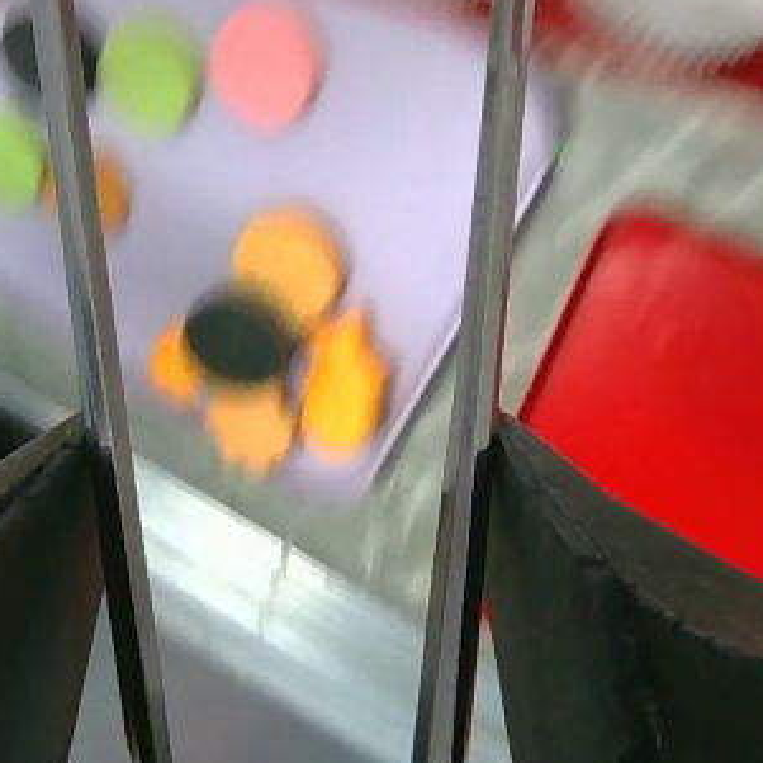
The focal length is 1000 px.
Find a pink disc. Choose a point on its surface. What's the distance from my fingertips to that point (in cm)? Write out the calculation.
Where the fingertips would meet: pixel (292, 433), depth ≈ 14.9 cm
Pink disc: pixel (267, 59), depth ≈ 37.9 cm
Forward = object depth - fingertip depth = 37.9 - 14.9 = 23.0 cm
Right of the fingertips ≈ -1.8 cm
Down from the fingertips ≈ -11.3 cm
Total distance = √(forward² + right² + down²) = √(23.0² + (-1.8)² + (-11.3)²) = 25.7 cm
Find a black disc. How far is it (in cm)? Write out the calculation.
Location: (244, 346)
Edges: (199, 302), (274, 377)
Size in pixels = √((274 - 199)² + (377 - 302)²) = 106 px
Real size ≈ 4.4 cm
Distance from the camera = focal length · real size / size in pixels = 1000 · 4.4 / 106 = 41.5 cm
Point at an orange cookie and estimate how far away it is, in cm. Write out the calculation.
Location: (290, 257)
Edges: (246, 226), (338, 294)
Size in pixels = √((338 - 246)² + (294 - 226)²) = 114 px
Real size ≈ 4.7 cm
Distance from the camera = focal length · real size / size in pixels = 1000 · 4.7 / 114 = 41.2 cm
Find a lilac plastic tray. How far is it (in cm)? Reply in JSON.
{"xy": [378, 155], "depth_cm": 38.0}
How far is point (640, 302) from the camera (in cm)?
36.1
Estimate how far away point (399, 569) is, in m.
0.456
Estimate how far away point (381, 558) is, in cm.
45.8
